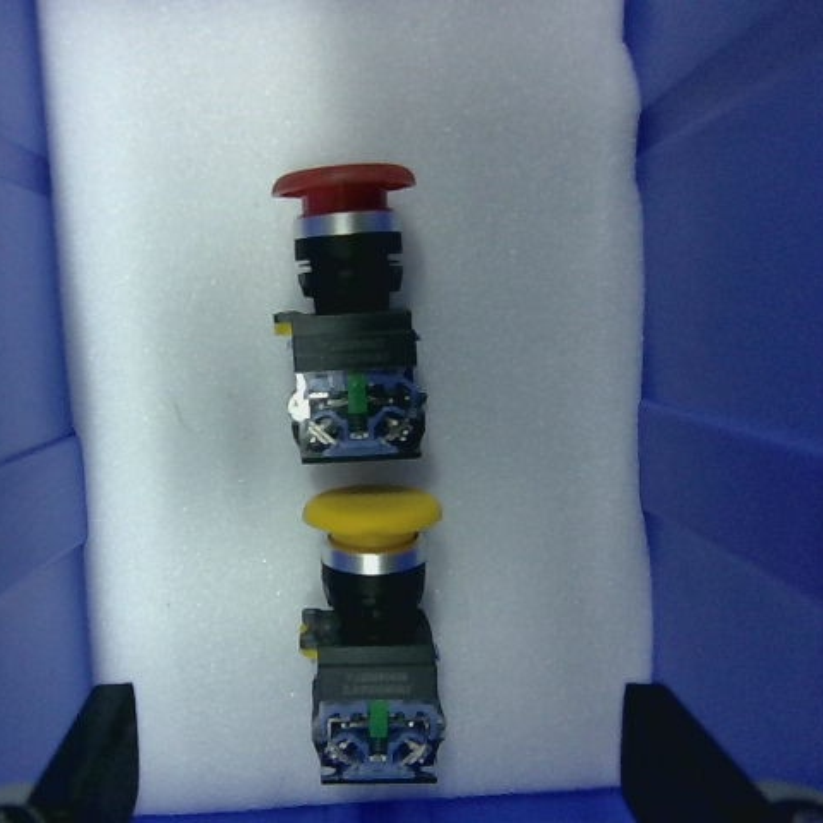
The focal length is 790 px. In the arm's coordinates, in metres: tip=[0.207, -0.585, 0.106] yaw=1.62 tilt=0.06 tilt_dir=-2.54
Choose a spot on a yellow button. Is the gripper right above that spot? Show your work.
Yellow button: at (367, 518)
Spot straight below the gripper: (379, 612)
Gap right in the image ≈ -0.003 m
Gap up in the image ≈ 0.026 m
Image right, in the arm's axes = (cos(yaw), sin(yaw)) = (cos(1.62), sin(1.62)) = (-0.049, 0.999)
Image up, in the arm's axes = (-sin(yaw), cos(yaw)) = (-0.999, -0.049)
Move = gap right · image right + gap up · image up = -0.003 · (-0.049, 0.999) + 0.026 · (-0.999, -0.049) = (-0.026, -0.004) m
New position = tip + move = (0.207, -0.585) + (-0.026, -0.004) = (0.181, -0.589) m
Distance to move = √((-0.026)² + (-0.004)²) = 0.026 m
Lined up (within 0.02 m)? 0.026 ≥ 0.02, so no
